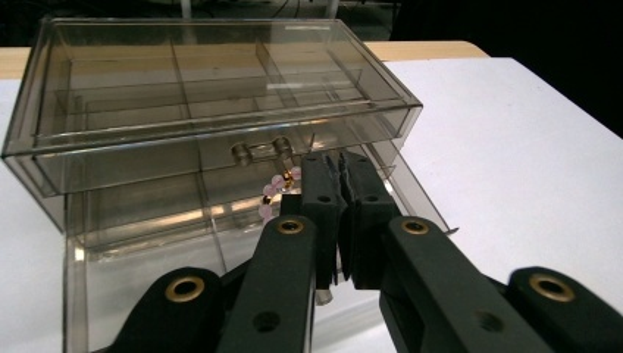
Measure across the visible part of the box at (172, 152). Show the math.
Actual size ≈ 23.1 cm
Edges: (36, 197), (397, 80)
Size in the image = √((397 - 36)² + (197 - 80)²) = 379 px
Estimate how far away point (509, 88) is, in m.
0.475
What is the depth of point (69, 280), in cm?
15.6
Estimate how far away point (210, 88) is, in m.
0.247
